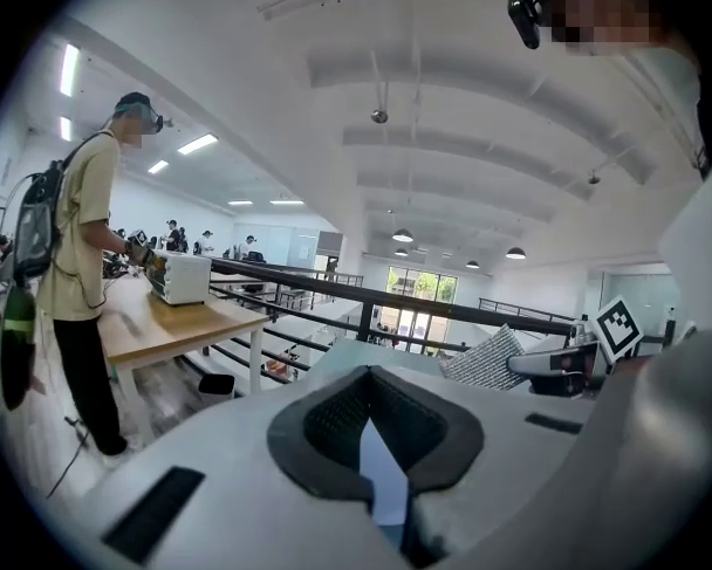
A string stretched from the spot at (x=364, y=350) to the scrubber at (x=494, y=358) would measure 64 centimetres.
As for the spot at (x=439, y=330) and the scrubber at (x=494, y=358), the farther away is the spot at (x=439, y=330).
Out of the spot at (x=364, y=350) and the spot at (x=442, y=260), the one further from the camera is the spot at (x=442, y=260).
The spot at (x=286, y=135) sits 172 centimetres from the camera.
